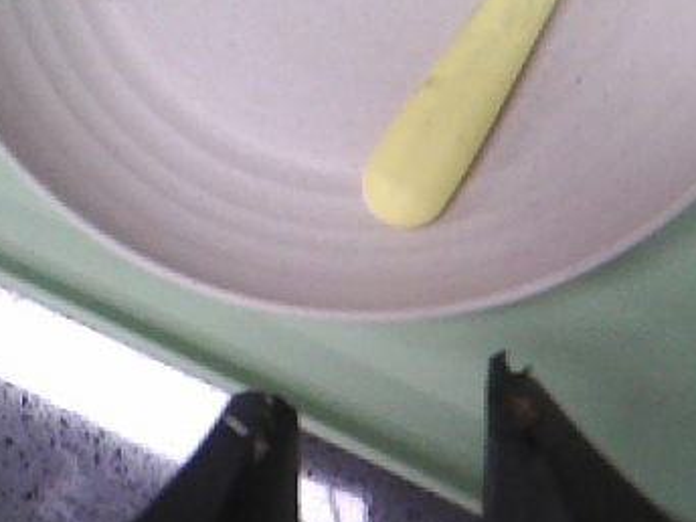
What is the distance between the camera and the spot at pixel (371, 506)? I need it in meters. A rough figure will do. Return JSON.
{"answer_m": 0.25}
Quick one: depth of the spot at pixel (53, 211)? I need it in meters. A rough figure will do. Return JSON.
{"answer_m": 0.26}
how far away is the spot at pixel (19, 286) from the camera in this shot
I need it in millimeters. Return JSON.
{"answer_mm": 245}
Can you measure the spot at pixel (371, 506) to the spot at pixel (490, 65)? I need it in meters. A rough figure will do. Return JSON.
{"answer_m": 0.11}
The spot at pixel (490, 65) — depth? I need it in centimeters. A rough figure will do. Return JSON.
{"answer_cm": 24}
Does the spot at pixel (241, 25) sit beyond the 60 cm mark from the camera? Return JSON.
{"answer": false}
